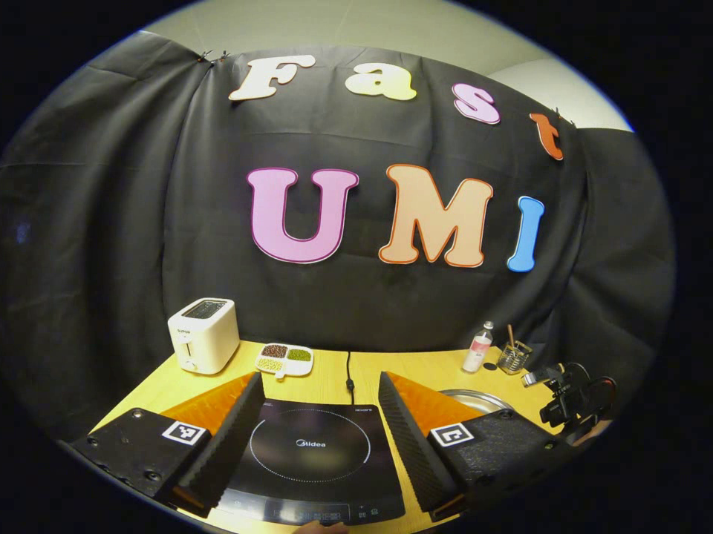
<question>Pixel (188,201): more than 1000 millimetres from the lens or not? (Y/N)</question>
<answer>N</answer>
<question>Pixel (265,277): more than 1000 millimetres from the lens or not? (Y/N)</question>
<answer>N</answer>
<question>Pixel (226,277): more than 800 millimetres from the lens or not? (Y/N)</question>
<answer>N</answer>
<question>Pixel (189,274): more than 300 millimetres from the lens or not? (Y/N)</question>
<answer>Y</answer>
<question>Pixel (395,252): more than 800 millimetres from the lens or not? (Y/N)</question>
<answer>N</answer>
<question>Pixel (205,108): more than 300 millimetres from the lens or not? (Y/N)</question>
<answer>Y</answer>
